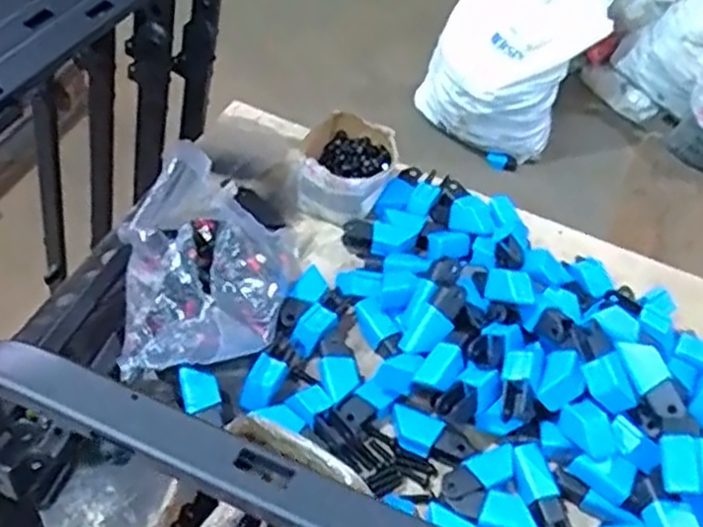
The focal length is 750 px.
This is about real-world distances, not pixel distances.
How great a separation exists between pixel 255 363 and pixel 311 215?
0.258m

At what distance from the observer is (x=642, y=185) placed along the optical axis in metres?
2.310

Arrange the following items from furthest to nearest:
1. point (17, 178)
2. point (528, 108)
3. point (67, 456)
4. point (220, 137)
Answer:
point (528, 108), point (17, 178), point (220, 137), point (67, 456)

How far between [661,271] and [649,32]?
177.9 centimetres

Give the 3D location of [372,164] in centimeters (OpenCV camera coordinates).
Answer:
(2.7, -12.6, 95.8)

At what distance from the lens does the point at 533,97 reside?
211.0 centimetres

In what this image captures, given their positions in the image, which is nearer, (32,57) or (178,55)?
(32,57)

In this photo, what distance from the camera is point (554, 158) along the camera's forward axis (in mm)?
2342

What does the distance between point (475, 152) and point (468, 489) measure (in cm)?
169.7

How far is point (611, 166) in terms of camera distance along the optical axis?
2361 millimetres

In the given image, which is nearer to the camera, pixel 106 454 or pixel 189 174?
pixel 106 454

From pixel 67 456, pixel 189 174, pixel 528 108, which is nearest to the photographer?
pixel 67 456

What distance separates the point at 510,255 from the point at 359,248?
0.570 ft

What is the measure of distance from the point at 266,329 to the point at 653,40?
2114 mm

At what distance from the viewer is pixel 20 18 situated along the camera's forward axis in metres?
0.658

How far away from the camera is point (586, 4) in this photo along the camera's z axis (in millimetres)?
2046

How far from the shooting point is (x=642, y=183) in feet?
7.603

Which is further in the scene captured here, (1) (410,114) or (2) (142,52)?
(1) (410,114)

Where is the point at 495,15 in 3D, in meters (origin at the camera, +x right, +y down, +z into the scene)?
(0.392, -0.677, 2.056)

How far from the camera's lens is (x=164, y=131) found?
0.975m

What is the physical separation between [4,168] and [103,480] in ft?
4.702

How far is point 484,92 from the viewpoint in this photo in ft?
6.804

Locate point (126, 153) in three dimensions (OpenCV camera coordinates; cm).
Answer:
(-31.3, -15.3, 105.0)
